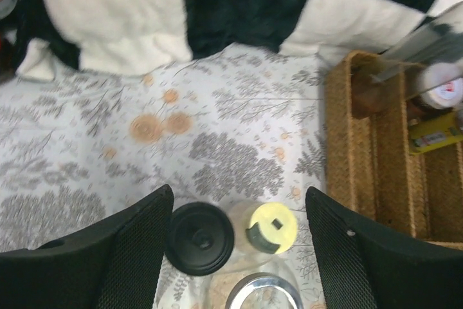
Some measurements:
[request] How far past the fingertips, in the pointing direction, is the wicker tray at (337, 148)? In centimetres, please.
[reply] 16.2
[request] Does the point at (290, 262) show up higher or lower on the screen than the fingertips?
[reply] lower
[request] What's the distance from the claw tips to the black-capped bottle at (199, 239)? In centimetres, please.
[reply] 9.9
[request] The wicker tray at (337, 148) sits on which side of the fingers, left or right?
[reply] right
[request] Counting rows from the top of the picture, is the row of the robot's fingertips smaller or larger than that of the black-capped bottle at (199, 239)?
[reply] smaller
